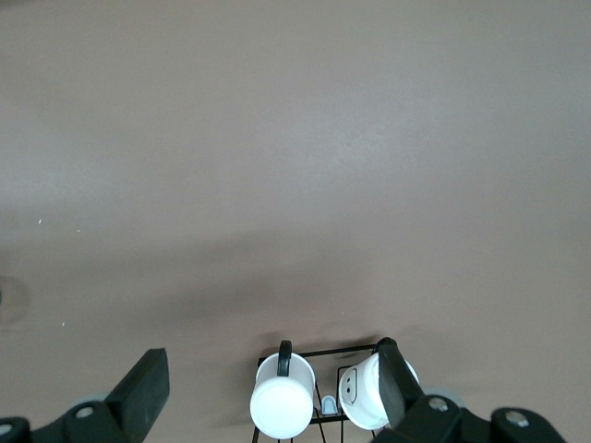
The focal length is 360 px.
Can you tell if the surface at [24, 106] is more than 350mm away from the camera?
yes
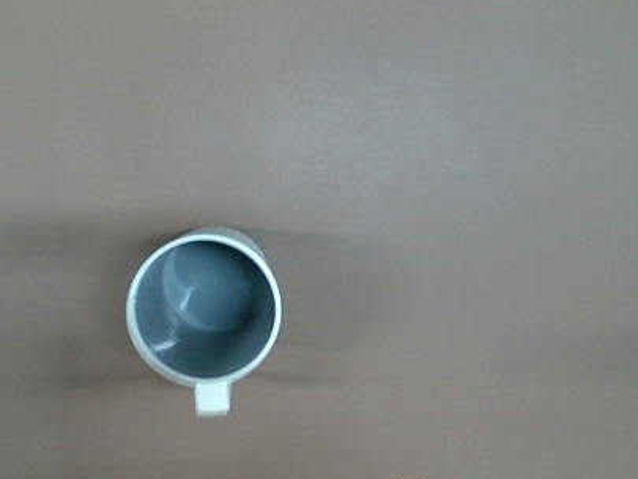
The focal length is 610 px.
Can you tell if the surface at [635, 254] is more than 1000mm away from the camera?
no
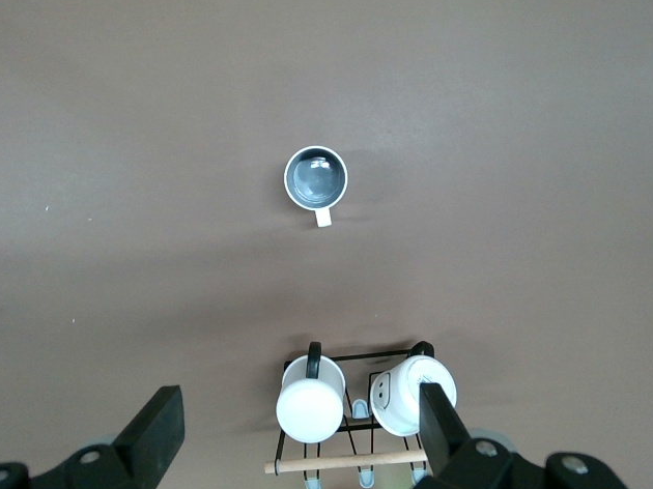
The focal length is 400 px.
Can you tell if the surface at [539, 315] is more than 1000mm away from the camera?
no
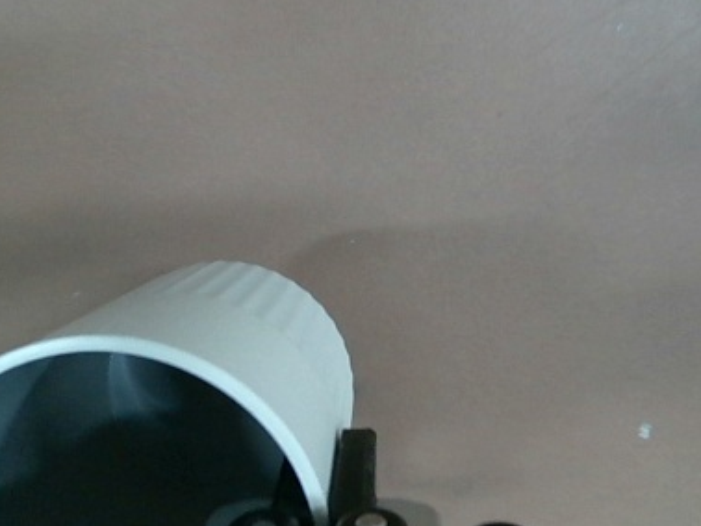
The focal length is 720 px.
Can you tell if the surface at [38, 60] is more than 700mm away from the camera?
no
